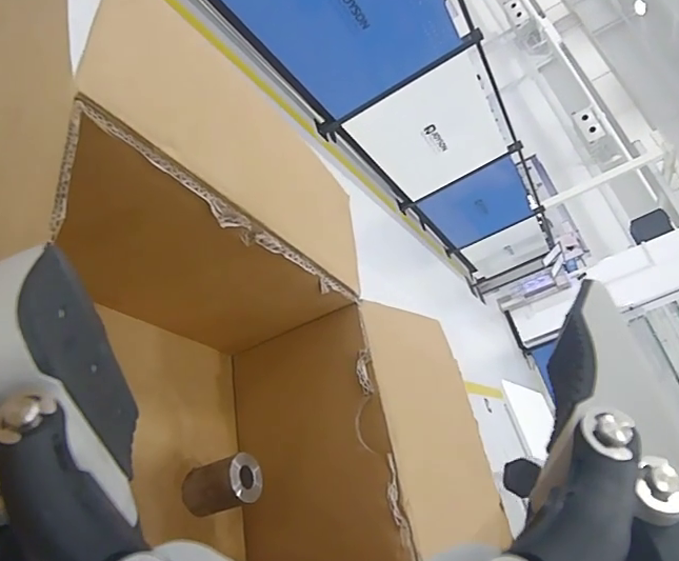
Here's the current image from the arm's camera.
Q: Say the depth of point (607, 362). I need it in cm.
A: Around 9.6 cm.
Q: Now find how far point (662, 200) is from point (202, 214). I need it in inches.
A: Around 283.0 in.
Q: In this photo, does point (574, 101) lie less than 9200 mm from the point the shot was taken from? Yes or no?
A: Yes.
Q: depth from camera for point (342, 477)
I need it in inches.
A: Around 16.1 in.
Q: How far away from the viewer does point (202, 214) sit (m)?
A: Around 0.335 m.
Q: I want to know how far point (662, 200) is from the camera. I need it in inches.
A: Around 243.3 in.
